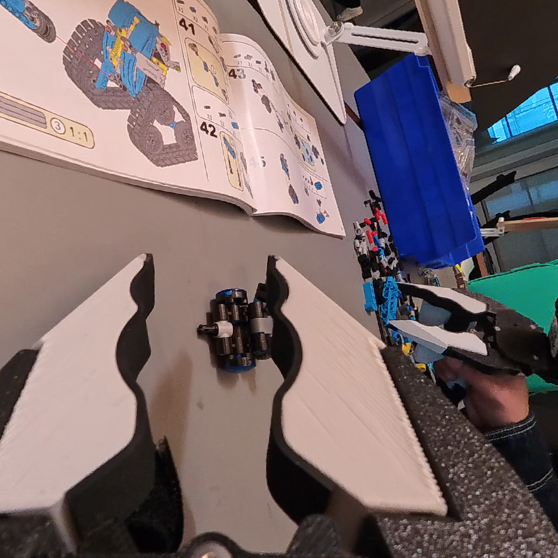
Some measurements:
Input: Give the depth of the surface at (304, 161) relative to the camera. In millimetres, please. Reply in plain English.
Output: In camera coordinates, the surface at (304, 161) has a depth of 376 millimetres.
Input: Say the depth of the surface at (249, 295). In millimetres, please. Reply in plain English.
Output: The camera sees the surface at (249, 295) at a depth of 239 millimetres.
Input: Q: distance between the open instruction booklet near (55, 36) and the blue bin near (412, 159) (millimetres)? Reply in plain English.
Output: As the crow flies, the open instruction booklet near (55, 36) to the blue bin near (412, 159) is 547 millimetres.
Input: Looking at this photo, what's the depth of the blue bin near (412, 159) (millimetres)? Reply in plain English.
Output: The blue bin near (412, 159) sits 627 millimetres from the camera.
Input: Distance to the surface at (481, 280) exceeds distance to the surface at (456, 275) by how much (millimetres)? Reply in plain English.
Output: Subtracting the depth of the surface at (456, 275) from that of the surface at (481, 280) gives 208 millimetres.
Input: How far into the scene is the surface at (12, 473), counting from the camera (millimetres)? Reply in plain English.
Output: The surface at (12, 473) has a depth from the camera of 59 millimetres.
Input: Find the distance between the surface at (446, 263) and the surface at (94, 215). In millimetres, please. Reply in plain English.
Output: The estimated distance from the surface at (94, 215) to the surface at (446, 263) is 627 millimetres.
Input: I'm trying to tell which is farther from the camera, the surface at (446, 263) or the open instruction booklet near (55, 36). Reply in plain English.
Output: Comparing how far the surface at (446, 263) and the open instruction booklet near (55, 36) are from the camera, the farther is the surface at (446, 263).
